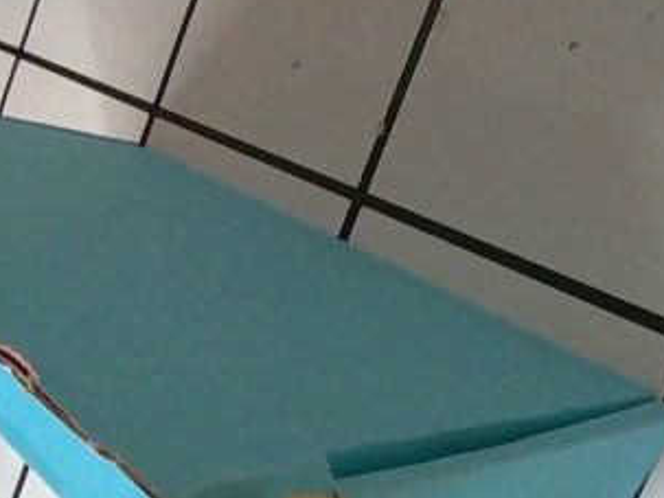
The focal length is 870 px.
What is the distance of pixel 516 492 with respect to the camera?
0.145 metres

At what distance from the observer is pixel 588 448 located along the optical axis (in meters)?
0.165

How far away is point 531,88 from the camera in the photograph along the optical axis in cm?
23.5

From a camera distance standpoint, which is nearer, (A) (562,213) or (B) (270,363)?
(B) (270,363)

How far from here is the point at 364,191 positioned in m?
0.261

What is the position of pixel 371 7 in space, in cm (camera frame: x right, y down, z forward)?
(1.2, -7.4, 26.7)

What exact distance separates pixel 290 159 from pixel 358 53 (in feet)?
0.128

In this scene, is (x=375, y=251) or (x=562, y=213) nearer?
(x=562, y=213)

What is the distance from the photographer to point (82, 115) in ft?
1.121

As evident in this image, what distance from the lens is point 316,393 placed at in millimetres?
129

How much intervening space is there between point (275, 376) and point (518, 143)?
0.422 feet

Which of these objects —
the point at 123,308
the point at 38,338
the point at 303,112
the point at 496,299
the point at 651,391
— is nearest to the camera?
the point at 38,338

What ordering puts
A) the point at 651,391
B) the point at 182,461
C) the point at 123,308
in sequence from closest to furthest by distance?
1. the point at 182,461
2. the point at 123,308
3. the point at 651,391

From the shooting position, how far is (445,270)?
24.2 cm

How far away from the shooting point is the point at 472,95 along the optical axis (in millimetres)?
244

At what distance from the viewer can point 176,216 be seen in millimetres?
217

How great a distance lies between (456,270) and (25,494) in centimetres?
20.2

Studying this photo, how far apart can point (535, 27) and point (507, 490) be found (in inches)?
5.45

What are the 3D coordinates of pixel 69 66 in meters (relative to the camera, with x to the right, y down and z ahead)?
(-0.110, -0.076, 0.351)

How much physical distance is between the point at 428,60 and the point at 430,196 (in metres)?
0.040

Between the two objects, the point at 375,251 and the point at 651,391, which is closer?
the point at 651,391

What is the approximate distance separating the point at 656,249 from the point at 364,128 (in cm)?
9.0

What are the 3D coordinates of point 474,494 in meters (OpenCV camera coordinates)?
(0.021, 0.036, 0.132)
